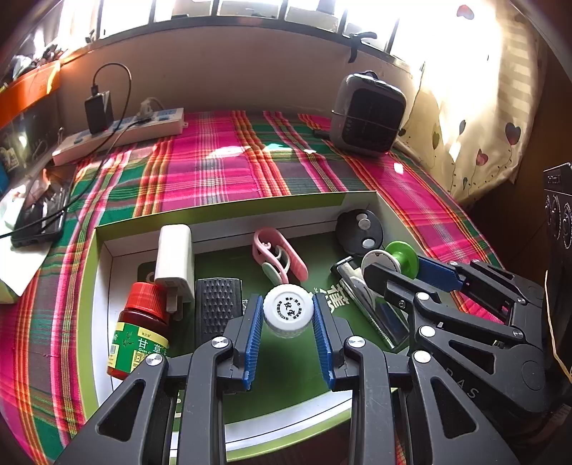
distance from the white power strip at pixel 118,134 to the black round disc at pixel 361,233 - 36.3 cm.
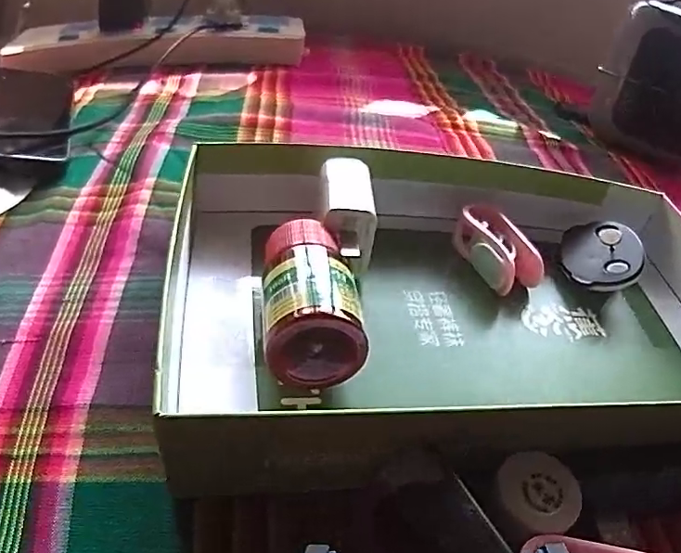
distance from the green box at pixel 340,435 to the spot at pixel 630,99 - 39.7 cm.
